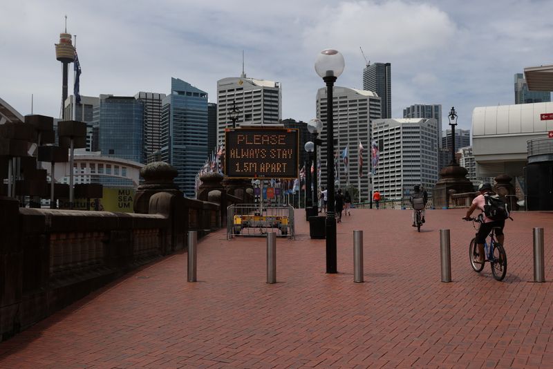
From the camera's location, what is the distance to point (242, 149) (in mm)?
18828

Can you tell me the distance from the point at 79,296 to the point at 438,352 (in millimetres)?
5228

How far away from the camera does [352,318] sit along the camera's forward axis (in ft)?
23.1

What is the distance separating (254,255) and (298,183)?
57578 mm

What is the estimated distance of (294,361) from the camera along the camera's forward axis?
5320mm

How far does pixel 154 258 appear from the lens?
12781mm

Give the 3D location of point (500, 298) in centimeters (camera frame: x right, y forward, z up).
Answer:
(309, 805, -157)

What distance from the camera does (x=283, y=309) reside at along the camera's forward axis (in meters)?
7.57

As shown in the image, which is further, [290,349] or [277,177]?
[277,177]

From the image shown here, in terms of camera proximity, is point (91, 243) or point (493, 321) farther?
point (91, 243)

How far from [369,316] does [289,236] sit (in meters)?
11.8

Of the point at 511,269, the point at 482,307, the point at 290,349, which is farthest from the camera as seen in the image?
the point at 511,269

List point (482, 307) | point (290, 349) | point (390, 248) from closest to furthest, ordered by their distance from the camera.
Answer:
1. point (290, 349)
2. point (482, 307)
3. point (390, 248)

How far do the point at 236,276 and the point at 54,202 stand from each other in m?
11.0

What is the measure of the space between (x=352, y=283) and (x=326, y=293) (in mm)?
1006

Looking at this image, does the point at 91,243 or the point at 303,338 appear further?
the point at 91,243

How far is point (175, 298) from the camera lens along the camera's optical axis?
8.48 meters

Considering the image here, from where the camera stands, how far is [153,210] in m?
14.0

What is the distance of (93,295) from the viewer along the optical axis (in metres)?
8.70

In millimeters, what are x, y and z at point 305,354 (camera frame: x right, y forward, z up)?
(273, 5539, -1616)

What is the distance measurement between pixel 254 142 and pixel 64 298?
11606 millimetres

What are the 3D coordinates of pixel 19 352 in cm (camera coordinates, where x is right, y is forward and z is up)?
(-256, 577, -166)

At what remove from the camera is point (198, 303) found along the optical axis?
8094 mm
